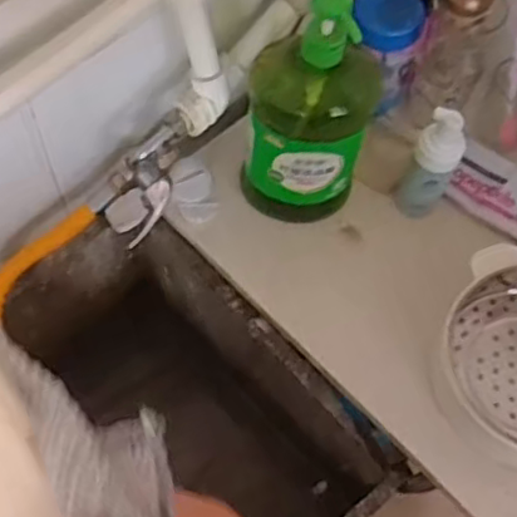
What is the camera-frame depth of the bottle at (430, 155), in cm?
75.9
